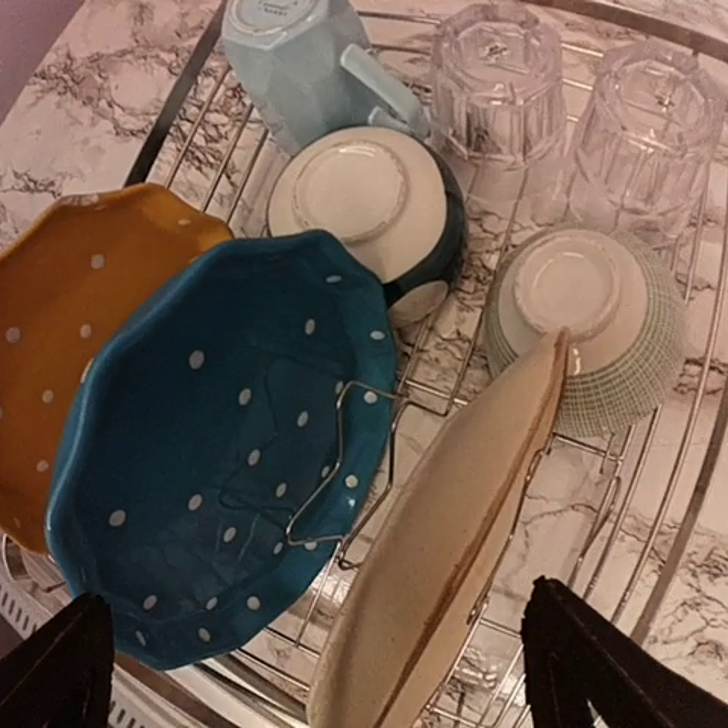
**In a top-bottom mirrored copy of this photo, which side shows the rack at <613, 493>, right or left?**
Right.

**For a grab at the centre of this view, which way should the robot correct to get the rack at <613, 493>, left or right?**
Right.

**Pushing the blue plate at <202, 436> from its left side in the image, would it travel toward the edge or the middle of the photo?**
The middle.

